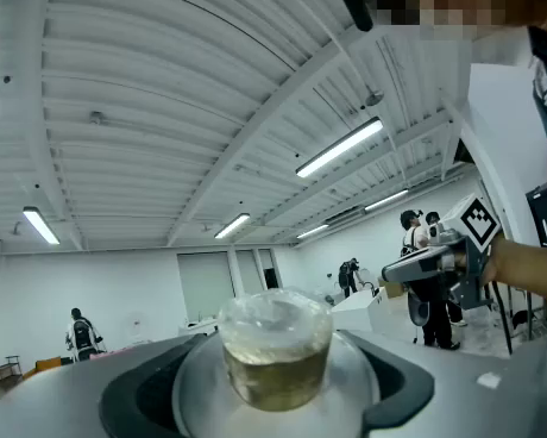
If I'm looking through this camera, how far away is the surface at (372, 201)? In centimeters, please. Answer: It's 497 centimeters away.
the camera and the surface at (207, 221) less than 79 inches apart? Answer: Nope
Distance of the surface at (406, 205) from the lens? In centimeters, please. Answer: The camera is 488 centimeters from the surface at (406, 205).
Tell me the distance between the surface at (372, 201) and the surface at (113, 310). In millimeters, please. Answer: 7047 millimeters
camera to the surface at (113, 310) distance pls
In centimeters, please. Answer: Close to 262 centimeters.
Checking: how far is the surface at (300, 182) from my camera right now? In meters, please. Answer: Approximately 3.37 meters.
